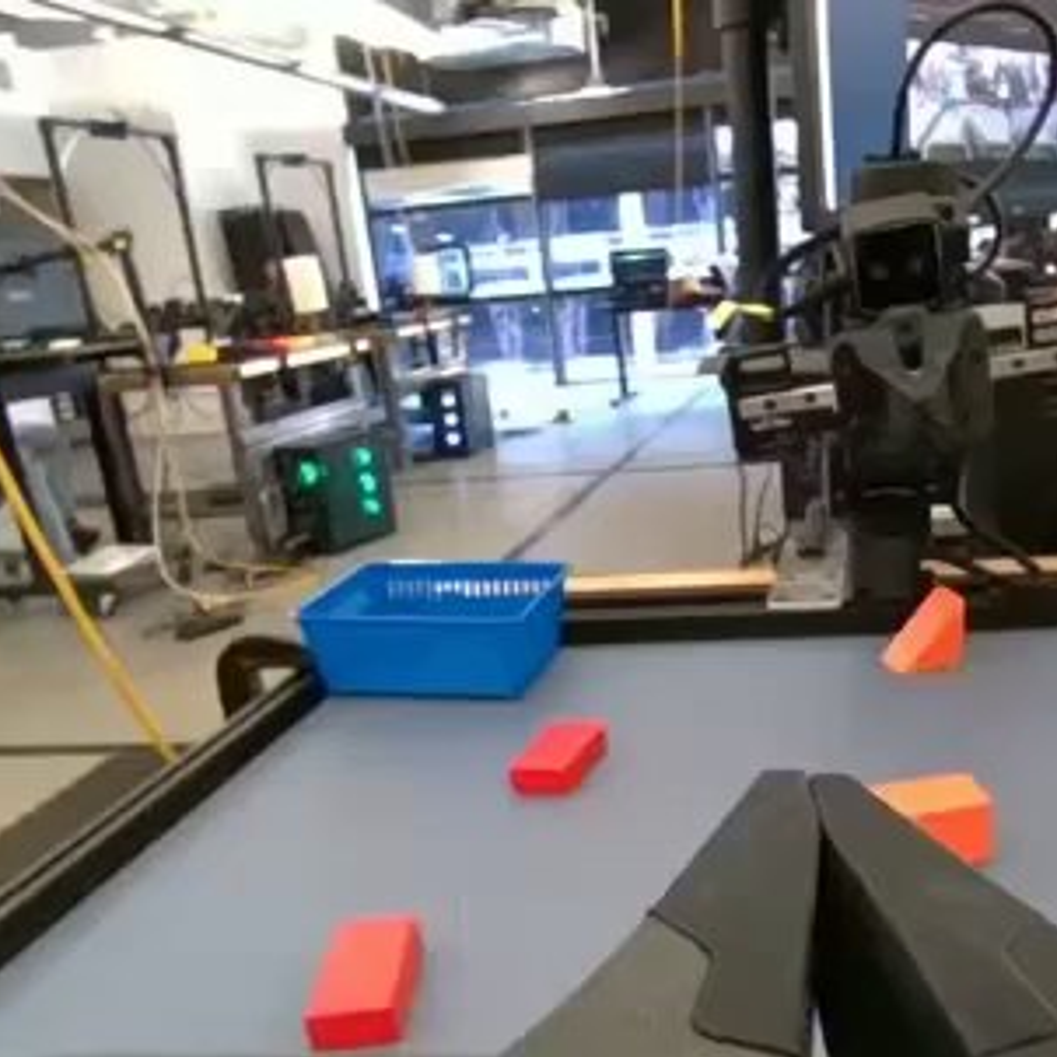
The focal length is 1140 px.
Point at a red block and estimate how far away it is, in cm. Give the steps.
Position in the image: (369, 967)
Opposite edges: (321, 971), (412, 997)
Size in the image = sqrt((412 - 321)^2 + (997 - 971)^2) = 95 px
Actual size: about 3.5 cm
Depth = focal length * actual size / size in the image = 1140 * 3.5 / 95 = 42.0 cm
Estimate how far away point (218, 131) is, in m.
5.343
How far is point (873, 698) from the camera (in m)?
0.643
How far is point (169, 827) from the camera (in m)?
0.565
